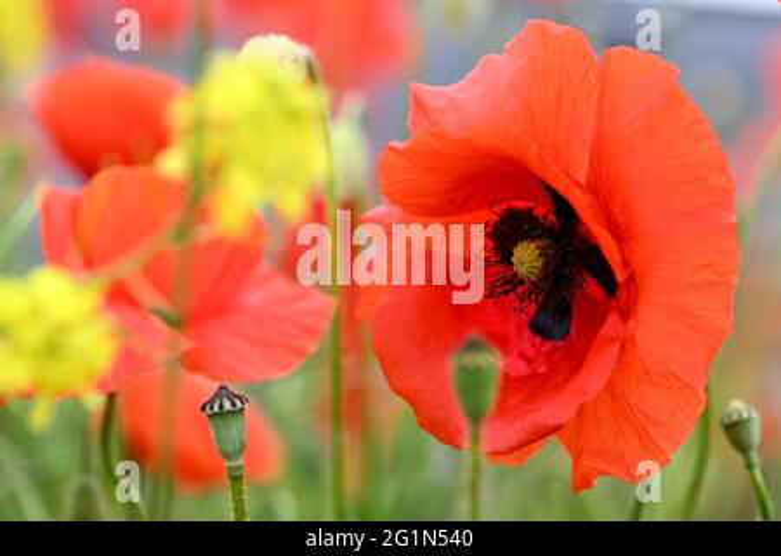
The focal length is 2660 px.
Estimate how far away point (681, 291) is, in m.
0.440
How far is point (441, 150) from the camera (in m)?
0.463
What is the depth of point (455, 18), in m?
0.644
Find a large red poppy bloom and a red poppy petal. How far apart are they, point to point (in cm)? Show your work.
Large red poppy bloom: at (589, 247), depth ~ 48.9 cm
Red poppy petal: at (660, 264), depth ~ 44.6 cm
Difference in the image plane ~ 0.9 cm
Depth difference = 48.9 - 44.6 = 4.3 cm
Straight-line distance = sqrt(difference in the image plane**2 + depth difference**2) = sqrt(0.9**2 + 4.3**2) = 4.4 cm
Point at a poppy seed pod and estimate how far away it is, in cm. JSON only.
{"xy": [228, 424], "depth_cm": 42.7}
